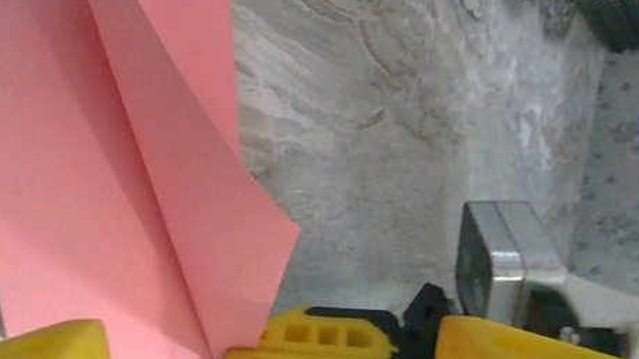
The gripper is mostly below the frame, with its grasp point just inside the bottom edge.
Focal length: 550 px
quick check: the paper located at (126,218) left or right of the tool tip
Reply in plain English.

Compared with the jaws, the paper is off to the left.

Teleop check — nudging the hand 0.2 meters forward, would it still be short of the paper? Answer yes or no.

no

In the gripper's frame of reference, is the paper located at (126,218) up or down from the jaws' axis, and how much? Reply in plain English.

In the tool frame, the vertical correction needed to align with the paper located at (126,218) is 0.026 meters down.

